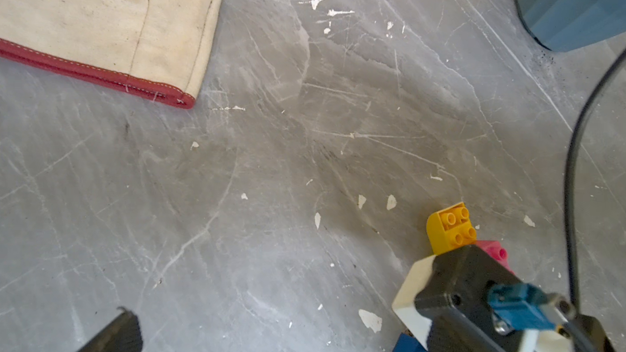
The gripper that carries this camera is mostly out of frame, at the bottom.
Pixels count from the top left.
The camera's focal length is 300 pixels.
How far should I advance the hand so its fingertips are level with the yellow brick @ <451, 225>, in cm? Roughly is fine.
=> I'd say 14 centimeters.
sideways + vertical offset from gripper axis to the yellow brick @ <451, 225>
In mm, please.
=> You'd move 142 millimeters to the right and 68 millimeters down.
